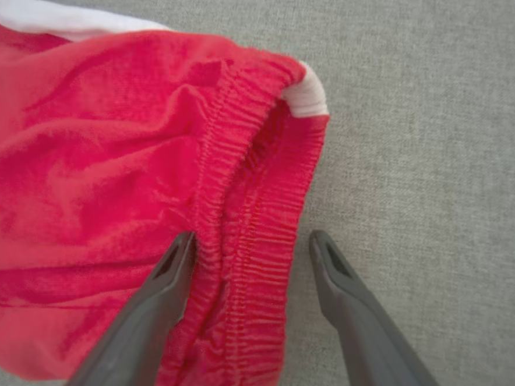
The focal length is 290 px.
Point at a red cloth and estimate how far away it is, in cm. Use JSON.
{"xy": [102, 143], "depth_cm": 11.0}
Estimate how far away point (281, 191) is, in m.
0.100
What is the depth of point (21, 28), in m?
0.123
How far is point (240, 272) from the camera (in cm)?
9.7
